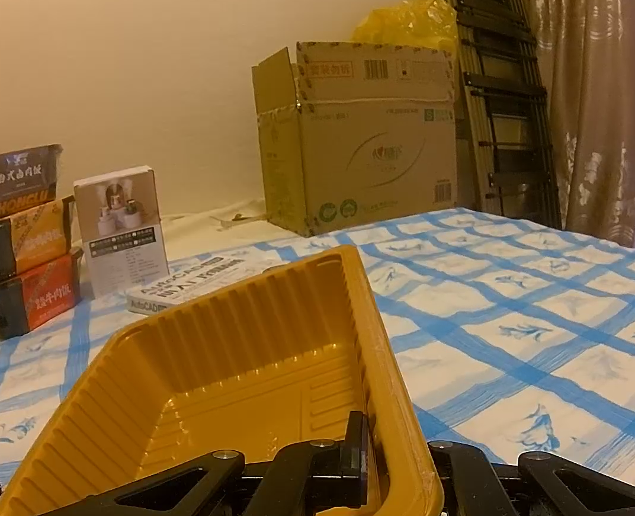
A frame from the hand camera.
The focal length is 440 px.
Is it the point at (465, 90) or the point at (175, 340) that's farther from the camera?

the point at (465, 90)

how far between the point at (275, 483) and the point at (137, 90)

129.7 cm

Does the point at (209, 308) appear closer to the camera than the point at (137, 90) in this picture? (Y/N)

Y

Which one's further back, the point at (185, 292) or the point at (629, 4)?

the point at (629, 4)

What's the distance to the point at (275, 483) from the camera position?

7.5 cm

